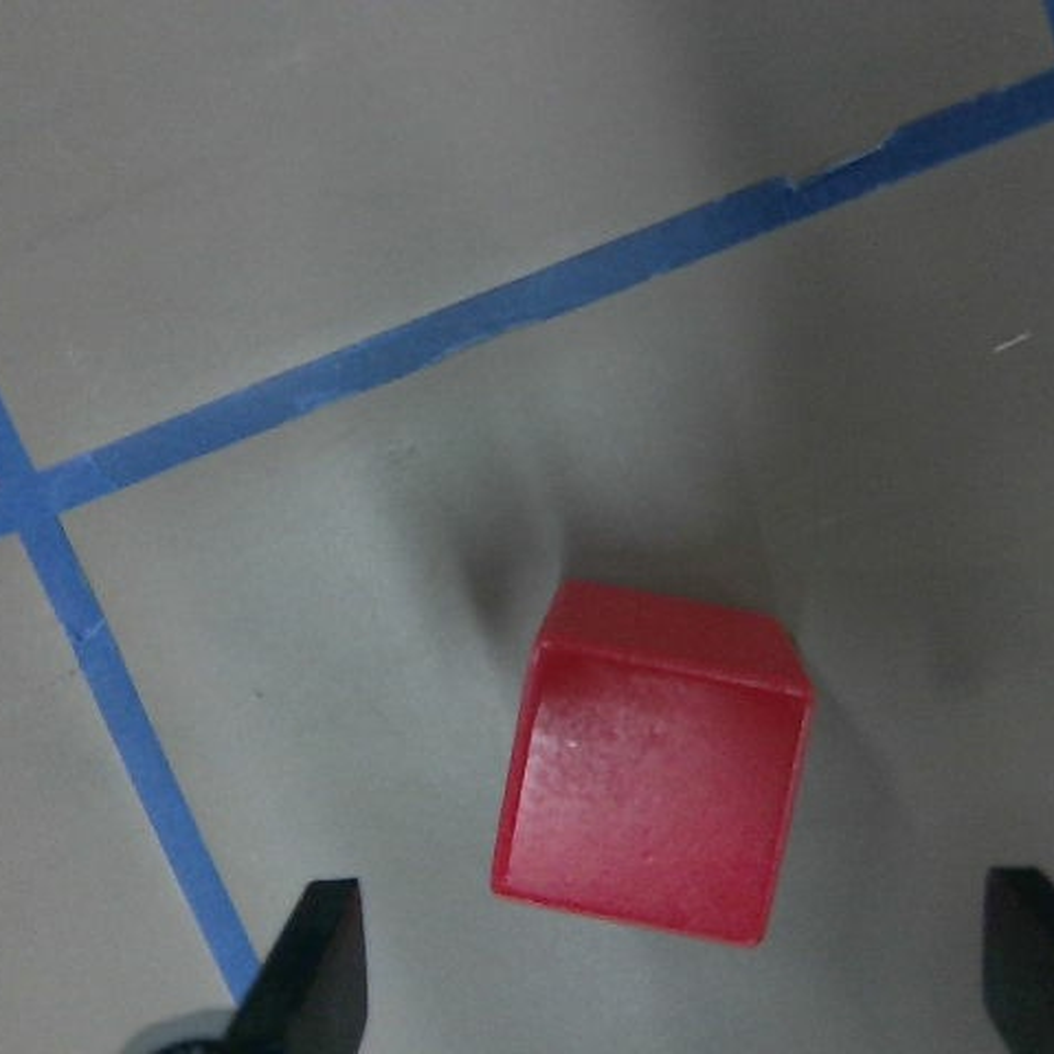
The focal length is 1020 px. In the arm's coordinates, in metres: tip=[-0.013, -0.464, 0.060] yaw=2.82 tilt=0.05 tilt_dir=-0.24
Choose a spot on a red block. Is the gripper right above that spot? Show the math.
Red block: pixel (666, 708)
Going straight down, the gripper lands at: (665, 859)
Offset right in the image ≈ 0.000 m
Offset up in the image ≈ 0.028 m
Image right, in the arm's axes = (cos(yaw), sin(yaw)) = (cos(2.82), sin(2.82)) = (-0.949, 0.316)
Image up, in the arm's axes = (-sin(yaw), cos(yaw)) = (-0.316, -0.949)
Move = offset right * image right + offset up * image up = 0.000 * (-0.949, 0.316) + 0.028 * (-0.316, -0.949) = (-0.009, -0.027) m
New position = tip + move = (-0.013, -0.464) + (-0.009, -0.027) = (-0.022, -0.491) m
Distance to move = sqrt((-0.009)^2 + (-0.027)^2) = 0.028 m
Lined up (within 0.02 m)? 0.028 >= 0.02, so no
